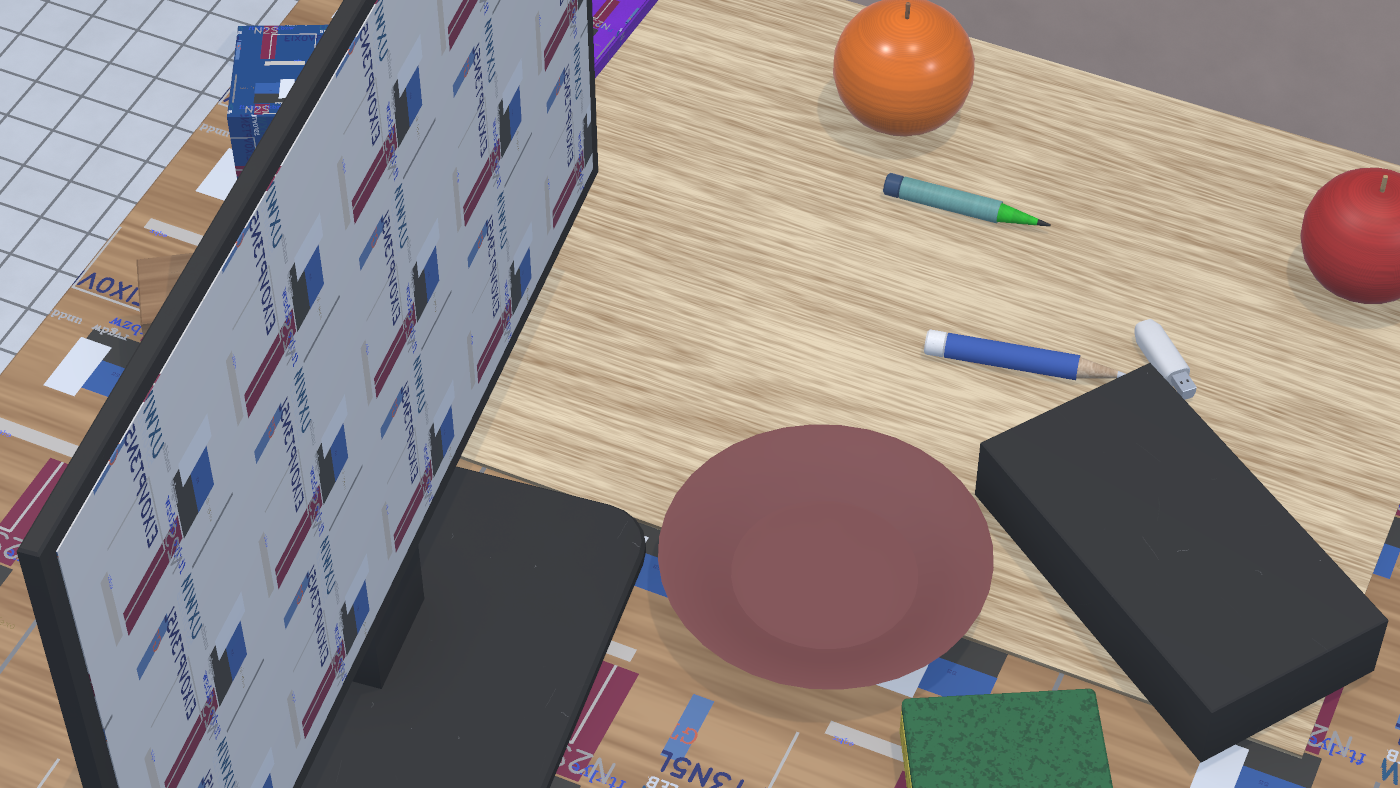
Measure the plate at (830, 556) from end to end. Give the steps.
Real size: about 15.9 cm
Endpoints: (658, 550), (993, 563)
Apparent size = sqrt((993 - 658)^2 + (563 - 550)^2) = 335 px
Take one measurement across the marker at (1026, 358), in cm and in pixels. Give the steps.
Real size: about 10.1 cm
Endpoints: (925, 341), (1122, 375)
Apparent size = sqrt((1122 - 925)^2 + (375 - 341)^2) = 200 px
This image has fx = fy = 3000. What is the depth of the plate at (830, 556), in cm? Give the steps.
Distance = focal length * real size / apparent size = 3000 * 15.9 / 335 = 142.4 cm
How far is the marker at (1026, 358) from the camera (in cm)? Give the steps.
Distance = focal length * real size / apparent size = 3000 * 10.1 / 200 = 151.5 cm
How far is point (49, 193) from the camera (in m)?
2.737
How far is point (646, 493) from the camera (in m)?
1.475
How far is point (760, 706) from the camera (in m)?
1.395
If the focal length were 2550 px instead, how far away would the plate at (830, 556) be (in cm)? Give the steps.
Distance = focal length * real size / apparent size = 2550 * 15.9 / 335 = 121.0 cm
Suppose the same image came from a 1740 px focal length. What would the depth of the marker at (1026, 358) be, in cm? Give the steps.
Distance = focal length * real size / apparent size = 1740 * 10.1 / 200 = 87.9 cm
